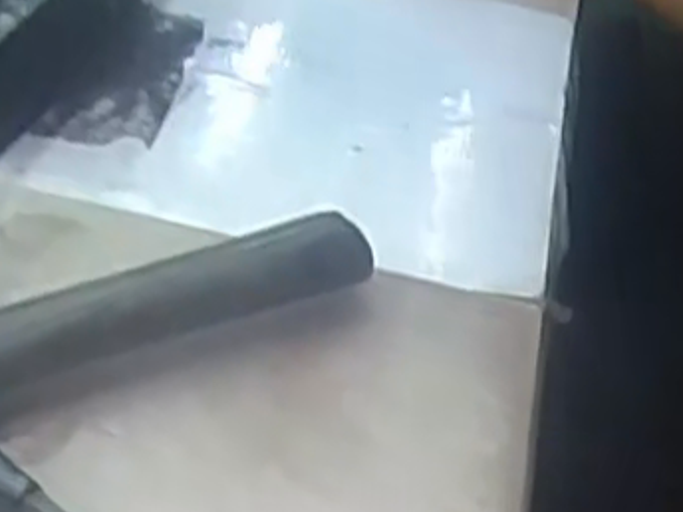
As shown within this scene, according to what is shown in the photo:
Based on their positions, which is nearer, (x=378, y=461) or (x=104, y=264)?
(x=378, y=461)

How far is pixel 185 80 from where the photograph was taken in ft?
1.433

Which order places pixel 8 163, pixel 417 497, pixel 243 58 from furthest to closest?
pixel 243 58 > pixel 8 163 > pixel 417 497

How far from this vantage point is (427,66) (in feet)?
1.446

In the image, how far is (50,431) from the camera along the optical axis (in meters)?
0.306

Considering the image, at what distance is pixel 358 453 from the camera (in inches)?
12.27

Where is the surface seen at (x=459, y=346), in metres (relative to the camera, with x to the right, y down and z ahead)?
(0.031, 0.024, 0.341)

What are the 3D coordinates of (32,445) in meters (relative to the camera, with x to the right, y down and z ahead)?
(-0.073, 0.045, 0.305)

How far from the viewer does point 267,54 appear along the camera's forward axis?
1.470 feet

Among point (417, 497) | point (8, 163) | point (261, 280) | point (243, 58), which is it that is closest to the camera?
point (417, 497)

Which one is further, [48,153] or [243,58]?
[243,58]

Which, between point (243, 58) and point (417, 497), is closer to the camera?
point (417, 497)

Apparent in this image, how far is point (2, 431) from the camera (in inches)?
11.98

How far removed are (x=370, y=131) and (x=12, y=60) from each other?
114 mm

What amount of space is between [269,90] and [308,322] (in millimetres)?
122

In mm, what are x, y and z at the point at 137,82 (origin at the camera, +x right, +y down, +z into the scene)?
(-68, -58, 434)

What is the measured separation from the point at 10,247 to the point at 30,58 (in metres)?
0.068

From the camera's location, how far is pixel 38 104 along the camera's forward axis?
0.406 meters

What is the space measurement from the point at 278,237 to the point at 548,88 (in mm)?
153

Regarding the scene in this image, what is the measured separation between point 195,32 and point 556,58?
0.421ft

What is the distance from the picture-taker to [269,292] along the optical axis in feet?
1.084

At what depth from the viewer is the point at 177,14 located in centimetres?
46.8
